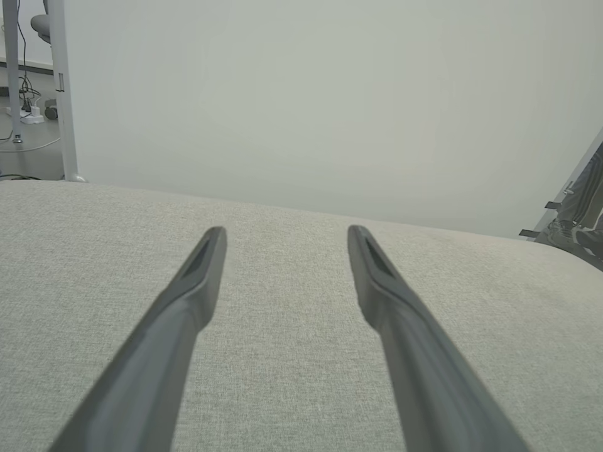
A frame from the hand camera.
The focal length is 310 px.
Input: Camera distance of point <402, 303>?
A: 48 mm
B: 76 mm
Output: B
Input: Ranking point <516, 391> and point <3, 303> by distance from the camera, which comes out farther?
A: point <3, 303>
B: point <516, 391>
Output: B
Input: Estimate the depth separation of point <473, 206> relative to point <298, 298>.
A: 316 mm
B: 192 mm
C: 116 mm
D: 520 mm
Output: D
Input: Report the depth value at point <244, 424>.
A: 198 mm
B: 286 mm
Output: A
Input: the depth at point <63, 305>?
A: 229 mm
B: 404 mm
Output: A
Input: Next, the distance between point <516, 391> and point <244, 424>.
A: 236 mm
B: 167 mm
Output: A
